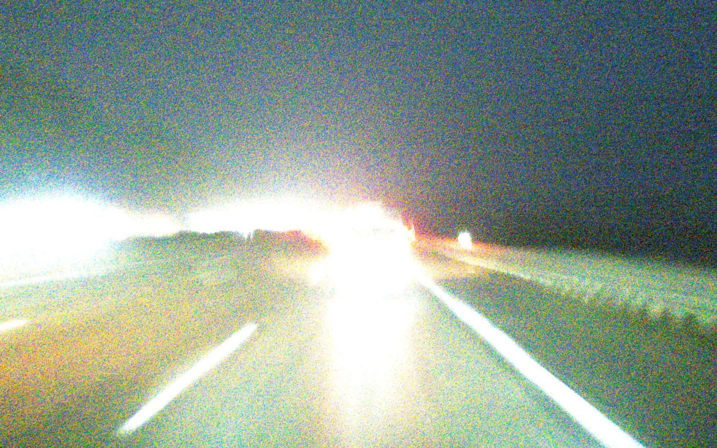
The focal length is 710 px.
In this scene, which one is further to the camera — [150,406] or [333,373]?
[333,373]

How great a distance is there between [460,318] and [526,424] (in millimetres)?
7334

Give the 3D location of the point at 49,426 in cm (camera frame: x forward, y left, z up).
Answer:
(571, 246, -154)

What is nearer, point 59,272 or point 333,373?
point 333,373

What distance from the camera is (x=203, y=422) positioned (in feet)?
19.1

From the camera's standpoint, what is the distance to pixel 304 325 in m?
11.9

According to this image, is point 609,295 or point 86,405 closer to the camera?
point 86,405

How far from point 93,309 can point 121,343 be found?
3953 mm

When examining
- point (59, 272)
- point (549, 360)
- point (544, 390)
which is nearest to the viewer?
point (544, 390)

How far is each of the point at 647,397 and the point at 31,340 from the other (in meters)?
8.17

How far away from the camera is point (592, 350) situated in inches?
372

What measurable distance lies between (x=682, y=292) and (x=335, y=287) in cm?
708

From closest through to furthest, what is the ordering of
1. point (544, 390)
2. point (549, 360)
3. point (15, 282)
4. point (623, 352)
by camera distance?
point (544, 390), point (549, 360), point (623, 352), point (15, 282)

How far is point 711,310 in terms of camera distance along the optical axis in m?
11.0

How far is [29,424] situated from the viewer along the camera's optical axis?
18.9 feet

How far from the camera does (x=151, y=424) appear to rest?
18.9 ft

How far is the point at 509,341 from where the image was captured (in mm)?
10346

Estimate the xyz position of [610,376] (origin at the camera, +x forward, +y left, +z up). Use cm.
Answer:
(780, -282, -163)

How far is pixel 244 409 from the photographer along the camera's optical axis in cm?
618

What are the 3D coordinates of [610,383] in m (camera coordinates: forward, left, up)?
(7.50, -2.72, -1.63)

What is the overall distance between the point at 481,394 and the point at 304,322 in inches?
217

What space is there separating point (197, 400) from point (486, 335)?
226 inches

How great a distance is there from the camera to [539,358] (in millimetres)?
8662
